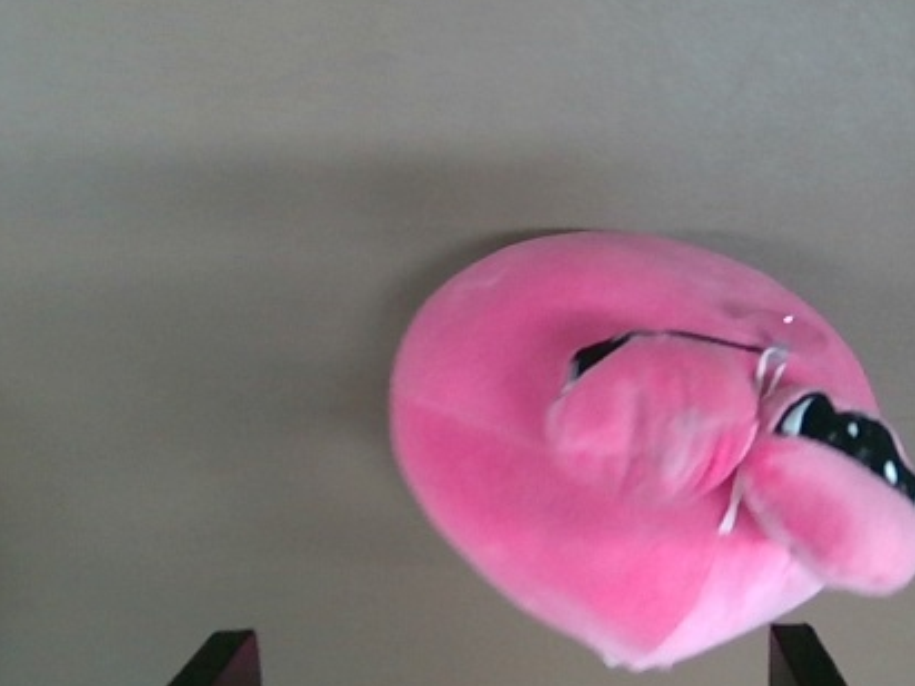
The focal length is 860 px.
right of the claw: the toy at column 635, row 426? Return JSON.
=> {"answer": true}
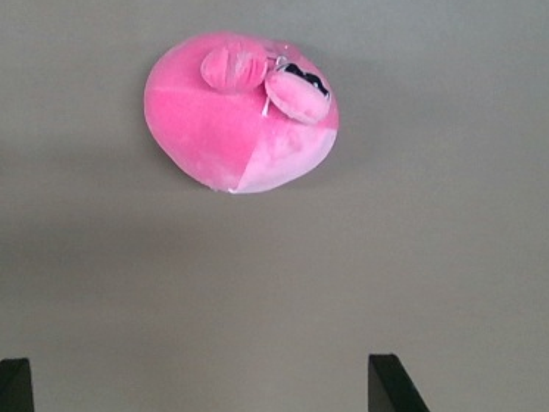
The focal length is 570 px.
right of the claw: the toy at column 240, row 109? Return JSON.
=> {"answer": true}
